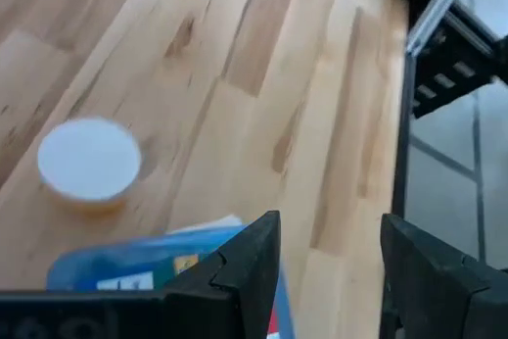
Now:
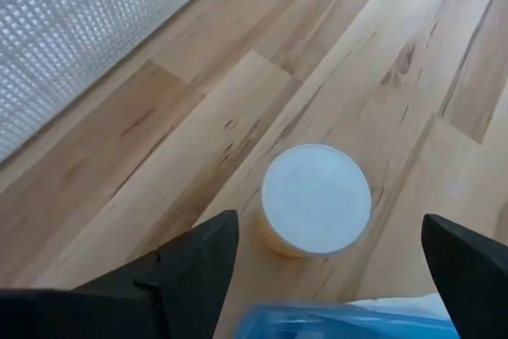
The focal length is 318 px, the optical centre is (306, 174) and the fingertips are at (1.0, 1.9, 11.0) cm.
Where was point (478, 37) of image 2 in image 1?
[249, 9]
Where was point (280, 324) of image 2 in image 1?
[97, 259]
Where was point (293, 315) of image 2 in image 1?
[108, 251]
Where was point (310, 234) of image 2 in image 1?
[90, 183]
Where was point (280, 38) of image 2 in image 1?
[49, 16]
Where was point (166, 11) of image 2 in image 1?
out of view
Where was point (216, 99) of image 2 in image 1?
out of view
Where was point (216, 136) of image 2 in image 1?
out of view
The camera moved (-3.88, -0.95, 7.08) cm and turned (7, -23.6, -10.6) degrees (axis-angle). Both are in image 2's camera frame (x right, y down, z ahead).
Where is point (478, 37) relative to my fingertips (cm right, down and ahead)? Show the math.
Match in image 1: (249, 9)
Lens distortion: small
Without the rotation = (249, 9) rotated by (-7, 23.6, 10.6) degrees = (408, 56)
Disparity in x = 408 - 478 = -70 px
Pixels from centre = 408 - 306 = 102 px
Depth = (focal length * move right - pixels from centre * move ahead) / disparity = (318 * (-3.88) - 102 * 7.08) / (-70) = (-1233.84 - 722.16) / (-70) = -1956 / (-70) = 27.9 cm
Right of the camera = (x - centre x) * depth / focal length = (478 - 306) * 27.9 / 318 = 15.1 cm
Down from the camera = (y - centre y) * depth / focal length = (37 - 174) * 27.9 / 318 = -12.0 cm
From the fingertips = (right, down, depth) - fingertips = (15.1, -12.0, 27.9) - (1.0, 1.9, 11.0) = (14.1, -13.9, 16.9) cm
Would closing now pinch that exact spot? no
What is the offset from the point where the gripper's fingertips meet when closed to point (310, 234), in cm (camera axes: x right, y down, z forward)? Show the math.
Match in image 1: (90, 183)
Lens distortion: small
Without the rotation = (90, 183) rotated by (-7, 23.6, 10.6) degrees = (244, 195)
Disparity in x = 244 - 310 = -66 px
Pixels from centre = 244 - 306 = -62 px
Depth = (focal length * move right - pixels from centre * move ahead) / disparity = (318 * (-3.88) - (-62) * 7.08) / (-66) = (-1233.84 - (-438.96)) / (-66) = -794.88 / (-66) = 12.0 cm
Right of the camera = (x - centre x) * depth / focal length = (310 - 306) * 12.0 / 318 = 0.2 cm
Down from the camera = (y - centre y) * depth / focal length = (234 - 174) * 12.0 / 318 = 2.3 cm
From the fingertips = (right, down, depth) - fingertips = (0.2, 2.3, 12.0) - (1.0, 1.9, 11.0) = (-0.8, 0.4, 1.0) cm
Would closing now pinch that exact spot? maybe
